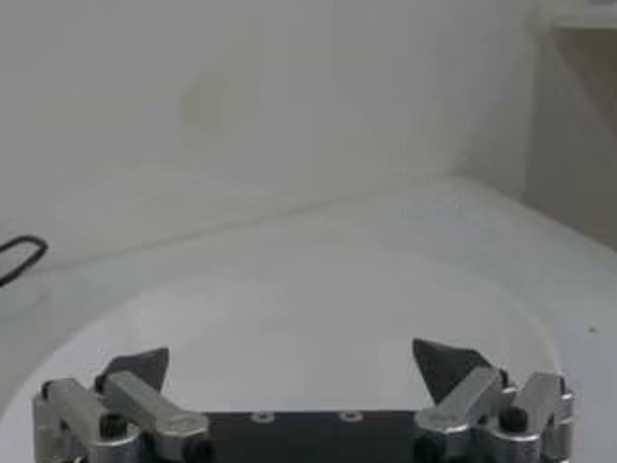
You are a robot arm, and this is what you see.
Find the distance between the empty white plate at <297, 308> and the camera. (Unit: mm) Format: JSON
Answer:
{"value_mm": 453}
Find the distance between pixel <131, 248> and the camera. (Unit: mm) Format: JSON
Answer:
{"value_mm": 639}
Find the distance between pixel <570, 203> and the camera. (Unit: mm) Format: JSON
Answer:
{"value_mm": 762}
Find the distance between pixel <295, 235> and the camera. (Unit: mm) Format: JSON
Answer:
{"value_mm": 606}
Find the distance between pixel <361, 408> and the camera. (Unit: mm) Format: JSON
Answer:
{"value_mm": 341}
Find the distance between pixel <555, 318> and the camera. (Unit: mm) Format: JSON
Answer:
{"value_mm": 405}
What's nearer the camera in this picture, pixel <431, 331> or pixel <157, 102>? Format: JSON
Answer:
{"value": "pixel <431, 331>"}
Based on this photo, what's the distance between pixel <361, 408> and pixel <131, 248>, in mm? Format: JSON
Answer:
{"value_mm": 378}
